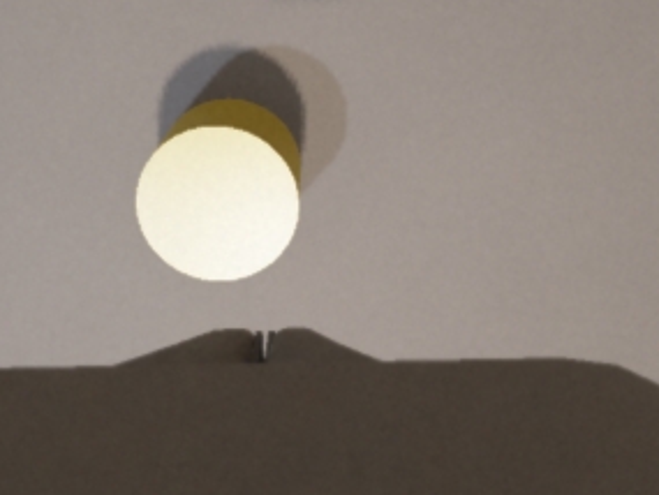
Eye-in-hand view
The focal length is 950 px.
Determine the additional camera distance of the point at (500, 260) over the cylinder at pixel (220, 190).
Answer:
approximately 41 millimetres
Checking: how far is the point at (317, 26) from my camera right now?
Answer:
approximately 239 millimetres
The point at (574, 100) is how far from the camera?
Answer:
approximately 247 millimetres
